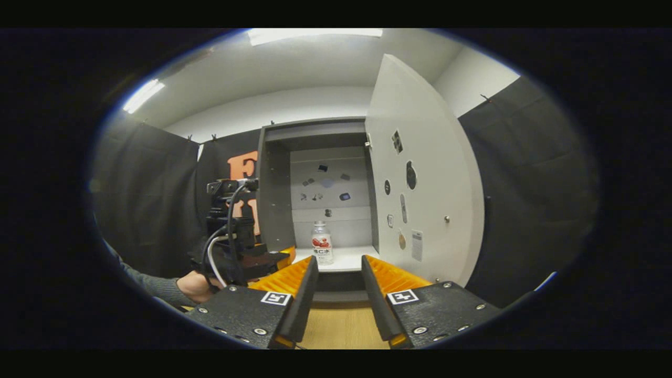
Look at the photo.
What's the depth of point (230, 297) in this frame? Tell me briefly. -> Its depth is about 5.4 centimeters.
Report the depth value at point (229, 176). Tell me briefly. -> The camera is 95.9 centimeters from point (229, 176).
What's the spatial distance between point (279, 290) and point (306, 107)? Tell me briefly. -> I'd say 140.9 centimeters.
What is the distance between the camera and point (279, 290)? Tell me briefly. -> Looks like 8.3 centimeters.
